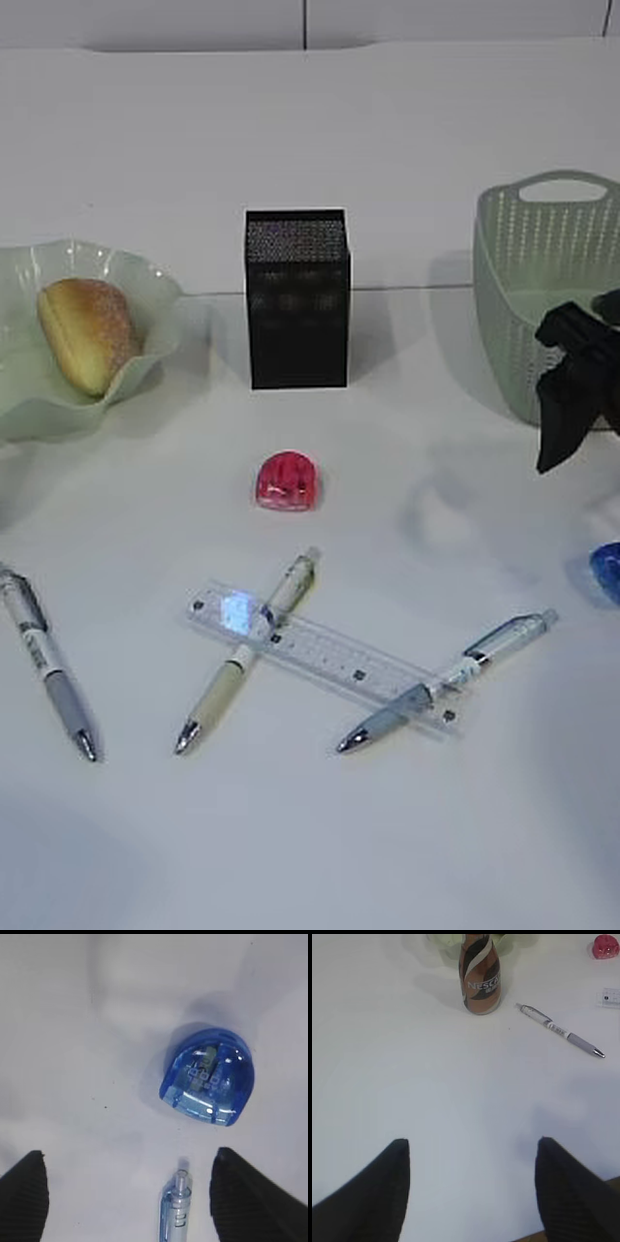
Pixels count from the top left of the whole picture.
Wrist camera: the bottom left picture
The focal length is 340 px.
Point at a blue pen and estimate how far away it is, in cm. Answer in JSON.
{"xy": [173, 1224], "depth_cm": 18.7}
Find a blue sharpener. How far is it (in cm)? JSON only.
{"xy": [208, 1083], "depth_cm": 14.3}
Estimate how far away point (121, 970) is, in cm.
15.3
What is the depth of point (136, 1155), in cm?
18.7
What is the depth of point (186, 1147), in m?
0.178
